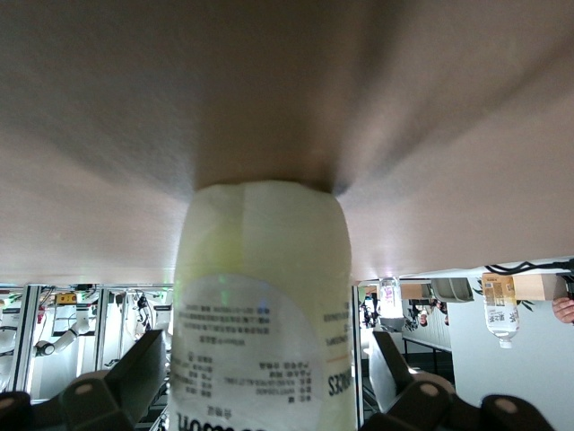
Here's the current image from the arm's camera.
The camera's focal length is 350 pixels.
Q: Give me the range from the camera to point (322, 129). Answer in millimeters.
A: The depth is 91 mm.
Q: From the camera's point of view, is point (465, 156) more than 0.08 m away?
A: yes
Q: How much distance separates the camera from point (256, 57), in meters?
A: About 0.063 m from the camera.
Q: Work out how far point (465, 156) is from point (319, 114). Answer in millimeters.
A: roughly 55 mm
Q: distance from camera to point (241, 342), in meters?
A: Looks like 0.108 m.
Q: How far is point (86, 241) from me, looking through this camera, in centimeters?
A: Roughly 26.3 cm.
